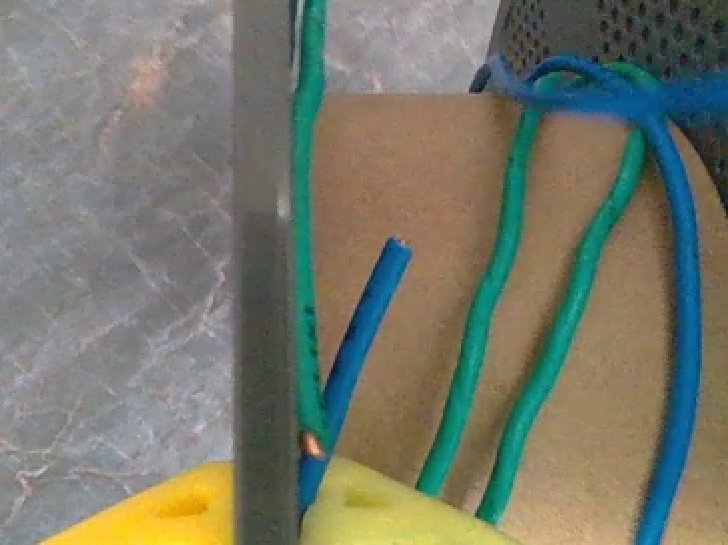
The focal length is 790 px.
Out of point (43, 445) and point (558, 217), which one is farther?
point (43, 445)

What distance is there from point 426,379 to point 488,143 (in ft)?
0.144

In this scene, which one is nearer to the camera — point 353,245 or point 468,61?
point 353,245

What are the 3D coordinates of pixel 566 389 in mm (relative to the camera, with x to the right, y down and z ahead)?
(33, 19, 136)

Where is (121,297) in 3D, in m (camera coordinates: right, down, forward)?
(-0.089, 0.009, 0.282)

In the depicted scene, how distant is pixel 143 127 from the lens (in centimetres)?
27.2

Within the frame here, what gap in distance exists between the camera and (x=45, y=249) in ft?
0.891

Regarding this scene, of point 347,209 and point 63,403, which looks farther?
point 63,403

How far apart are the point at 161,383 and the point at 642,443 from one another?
0.650ft

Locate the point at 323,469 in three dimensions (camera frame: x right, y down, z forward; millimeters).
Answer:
(-4, 21, 85)

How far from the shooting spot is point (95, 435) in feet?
0.951

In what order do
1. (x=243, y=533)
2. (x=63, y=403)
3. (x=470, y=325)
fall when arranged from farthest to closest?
(x=63, y=403) → (x=470, y=325) → (x=243, y=533)

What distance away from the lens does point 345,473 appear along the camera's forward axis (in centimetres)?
8.7

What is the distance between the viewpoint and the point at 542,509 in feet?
0.443

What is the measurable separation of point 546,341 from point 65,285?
0.196 meters

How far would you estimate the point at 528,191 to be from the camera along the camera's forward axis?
14.1 cm

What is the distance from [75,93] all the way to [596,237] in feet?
0.646

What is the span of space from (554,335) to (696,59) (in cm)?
5.3

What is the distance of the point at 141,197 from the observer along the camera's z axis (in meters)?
0.277

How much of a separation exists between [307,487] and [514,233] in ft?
0.224

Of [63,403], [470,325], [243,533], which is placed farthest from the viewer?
[63,403]

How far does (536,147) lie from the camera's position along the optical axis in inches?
5.67

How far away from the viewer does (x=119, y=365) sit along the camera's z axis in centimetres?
28.7
